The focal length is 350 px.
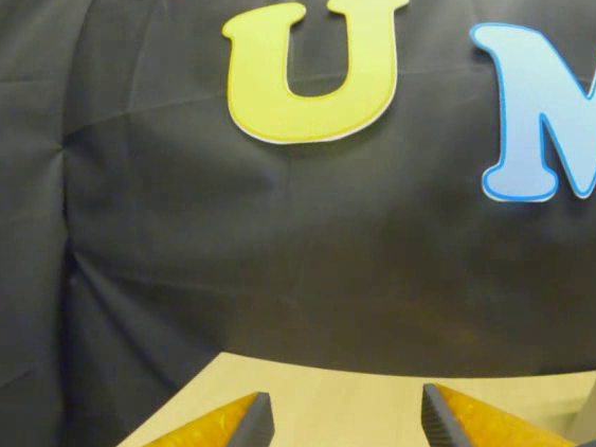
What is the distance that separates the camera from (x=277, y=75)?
54.9 centimetres

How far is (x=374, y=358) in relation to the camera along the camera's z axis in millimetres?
579

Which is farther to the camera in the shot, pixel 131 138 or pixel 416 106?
pixel 131 138

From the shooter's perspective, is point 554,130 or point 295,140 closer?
point 554,130

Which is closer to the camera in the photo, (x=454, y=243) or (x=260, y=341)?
(x=454, y=243)

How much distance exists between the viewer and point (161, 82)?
63.3 cm

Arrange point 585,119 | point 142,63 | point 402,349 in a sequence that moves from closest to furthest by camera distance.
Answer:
1. point 585,119
2. point 402,349
3. point 142,63

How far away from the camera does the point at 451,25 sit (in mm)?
434

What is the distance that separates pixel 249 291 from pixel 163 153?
1.175ft

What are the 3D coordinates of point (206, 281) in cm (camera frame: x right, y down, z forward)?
(-18.5, 12.8, 65.4)

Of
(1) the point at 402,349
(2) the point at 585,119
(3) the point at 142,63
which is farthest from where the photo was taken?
(3) the point at 142,63

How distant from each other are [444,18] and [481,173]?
0.318 metres

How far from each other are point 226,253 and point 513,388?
24.30 inches

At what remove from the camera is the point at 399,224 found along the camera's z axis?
20.03 inches

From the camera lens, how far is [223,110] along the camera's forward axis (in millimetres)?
591

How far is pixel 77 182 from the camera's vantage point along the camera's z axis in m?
0.737

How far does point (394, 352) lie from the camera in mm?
561

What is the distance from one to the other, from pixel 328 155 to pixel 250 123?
0.520 ft

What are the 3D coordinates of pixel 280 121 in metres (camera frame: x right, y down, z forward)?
(-0.034, -0.197, 0.552)

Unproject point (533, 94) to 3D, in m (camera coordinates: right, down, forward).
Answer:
(0.344, -0.231, 0.386)

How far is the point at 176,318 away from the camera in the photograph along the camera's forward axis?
70.6cm

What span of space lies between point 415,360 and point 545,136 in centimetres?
49.5

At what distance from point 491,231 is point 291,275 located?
34.7 centimetres
